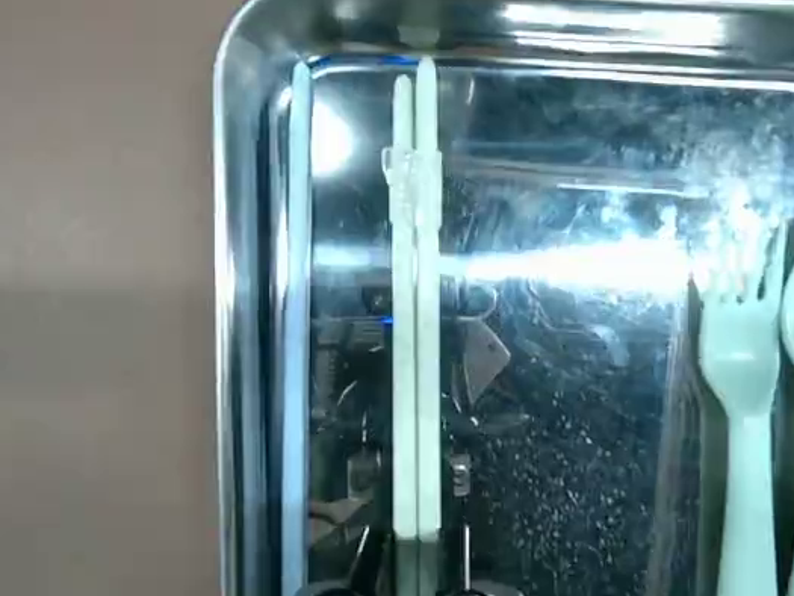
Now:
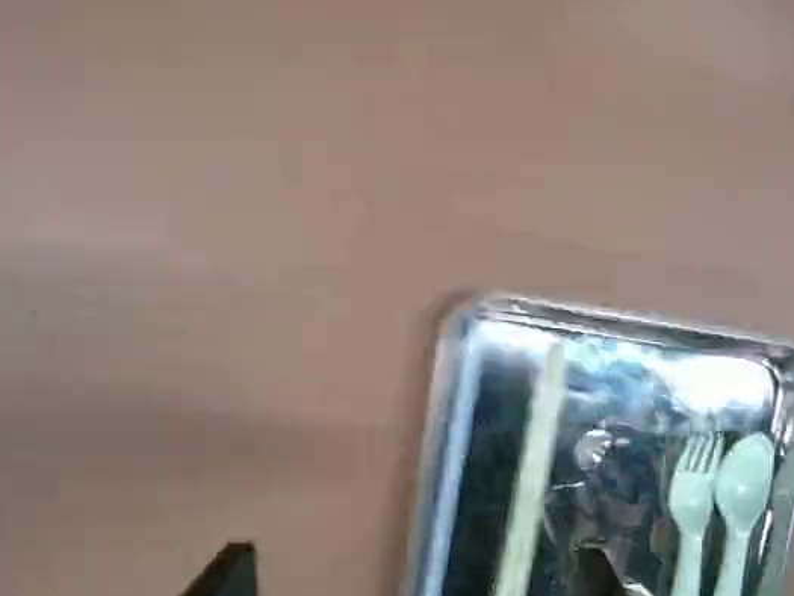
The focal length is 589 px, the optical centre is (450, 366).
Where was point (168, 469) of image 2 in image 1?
out of view
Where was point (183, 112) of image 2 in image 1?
out of view
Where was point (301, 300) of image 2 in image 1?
out of view
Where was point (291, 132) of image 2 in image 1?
out of view
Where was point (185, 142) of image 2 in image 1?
out of view
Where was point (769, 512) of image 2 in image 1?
out of view
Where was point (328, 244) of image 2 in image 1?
out of view
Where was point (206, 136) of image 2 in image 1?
out of view
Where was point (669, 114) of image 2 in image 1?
out of view
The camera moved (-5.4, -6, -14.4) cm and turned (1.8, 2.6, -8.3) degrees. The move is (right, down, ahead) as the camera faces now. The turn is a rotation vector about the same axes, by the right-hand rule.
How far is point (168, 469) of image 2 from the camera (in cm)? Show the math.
Same point in image 1: out of view, so can't triangulate
Depth ≈ 31.0 cm
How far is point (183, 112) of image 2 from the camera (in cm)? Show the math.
Same point in image 1: out of view, so can't triangulate
Depth ≈ 29.5 cm
